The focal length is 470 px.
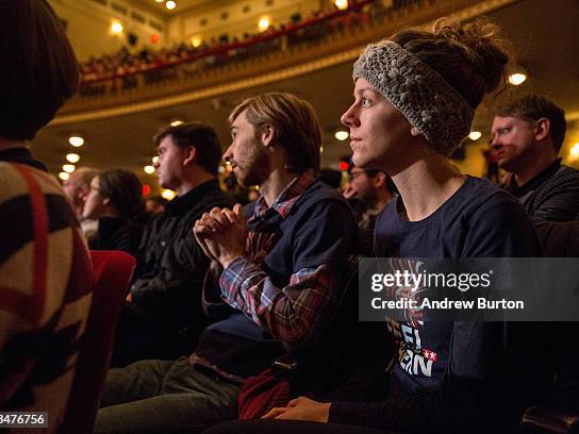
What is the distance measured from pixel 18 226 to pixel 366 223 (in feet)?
8.90

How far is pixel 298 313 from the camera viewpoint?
1.29m

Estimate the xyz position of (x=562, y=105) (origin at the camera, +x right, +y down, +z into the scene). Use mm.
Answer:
(5290, -2155, 8911)

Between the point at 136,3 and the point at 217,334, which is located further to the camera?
the point at 136,3

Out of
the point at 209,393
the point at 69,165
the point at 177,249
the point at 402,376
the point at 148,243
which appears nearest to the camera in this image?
the point at 402,376

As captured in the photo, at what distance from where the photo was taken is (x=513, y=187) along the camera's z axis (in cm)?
288

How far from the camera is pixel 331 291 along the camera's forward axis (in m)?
1.35

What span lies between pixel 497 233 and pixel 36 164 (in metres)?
0.85

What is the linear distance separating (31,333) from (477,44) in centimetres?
123

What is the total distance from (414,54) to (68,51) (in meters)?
0.84

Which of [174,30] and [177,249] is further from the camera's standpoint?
[174,30]

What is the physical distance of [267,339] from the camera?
1.48 metres

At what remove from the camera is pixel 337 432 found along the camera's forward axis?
0.81m

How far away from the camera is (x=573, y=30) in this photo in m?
5.97

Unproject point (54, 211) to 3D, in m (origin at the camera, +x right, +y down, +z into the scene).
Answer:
(-0.30, -0.01, 0.60)

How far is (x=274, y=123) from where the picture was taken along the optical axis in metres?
1.77

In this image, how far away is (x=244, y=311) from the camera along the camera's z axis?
1.41m

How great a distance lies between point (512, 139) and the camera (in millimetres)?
2657

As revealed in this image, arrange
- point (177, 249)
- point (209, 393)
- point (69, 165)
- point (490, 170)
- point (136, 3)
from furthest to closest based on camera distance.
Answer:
1. point (136, 3)
2. point (69, 165)
3. point (490, 170)
4. point (177, 249)
5. point (209, 393)

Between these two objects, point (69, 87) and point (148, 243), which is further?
point (148, 243)

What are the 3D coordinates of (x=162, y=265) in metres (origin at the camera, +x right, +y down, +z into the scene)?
(-0.62, 0.24, 2.29)

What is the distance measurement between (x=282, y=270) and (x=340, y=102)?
8601mm

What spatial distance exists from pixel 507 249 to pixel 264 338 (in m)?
0.83
